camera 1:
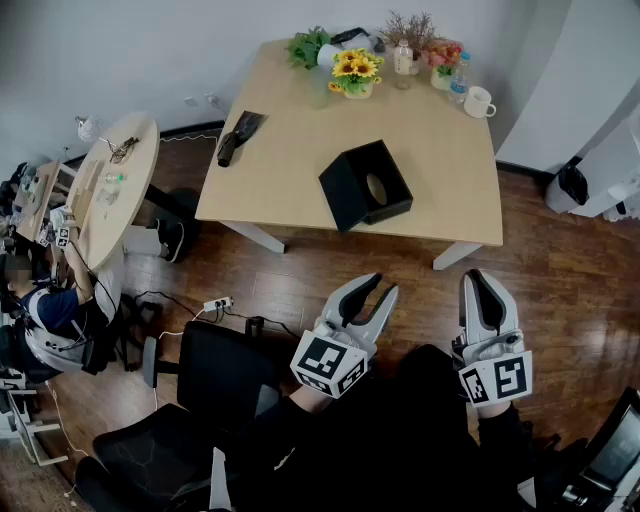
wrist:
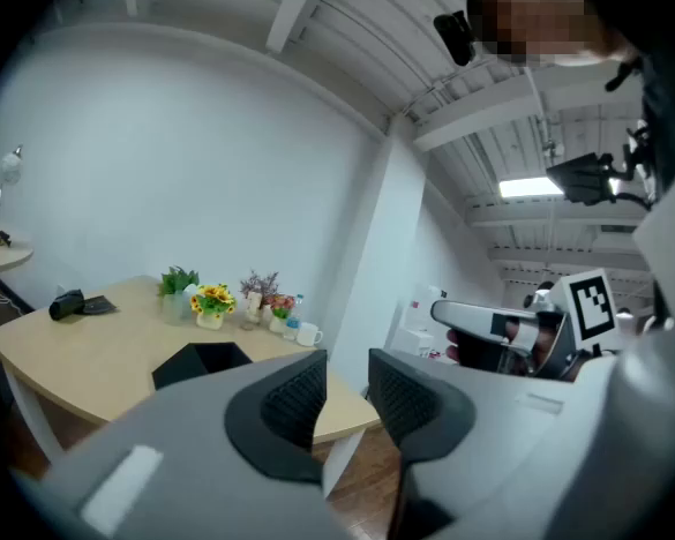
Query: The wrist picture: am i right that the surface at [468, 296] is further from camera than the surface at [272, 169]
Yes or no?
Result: Yes.
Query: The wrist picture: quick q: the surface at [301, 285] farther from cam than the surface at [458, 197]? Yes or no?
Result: No.
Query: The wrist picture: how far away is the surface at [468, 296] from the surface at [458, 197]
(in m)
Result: My estimate is 1.88 meters.
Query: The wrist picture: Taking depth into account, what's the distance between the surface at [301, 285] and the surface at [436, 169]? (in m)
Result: Close to 2.20 meters.
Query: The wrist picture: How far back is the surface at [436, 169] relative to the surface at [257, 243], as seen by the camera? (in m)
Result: Close to 0.74 meters.
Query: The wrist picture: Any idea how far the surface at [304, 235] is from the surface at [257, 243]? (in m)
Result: Looks like 0.34 meters.
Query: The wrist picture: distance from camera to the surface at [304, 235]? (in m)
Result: About 1.30 meters.
